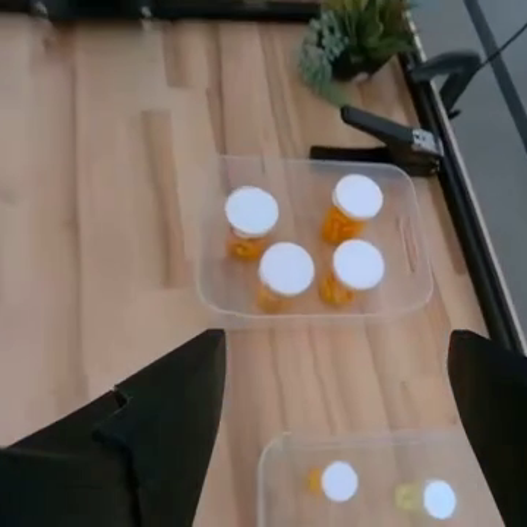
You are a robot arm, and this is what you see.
Question for the scene: gripper goes 30 centimeters ahead in its facing direction — is the round ribbed white cap near column 338, row 476 still beyond it?
A) Yes
B) No
Answer: B) No
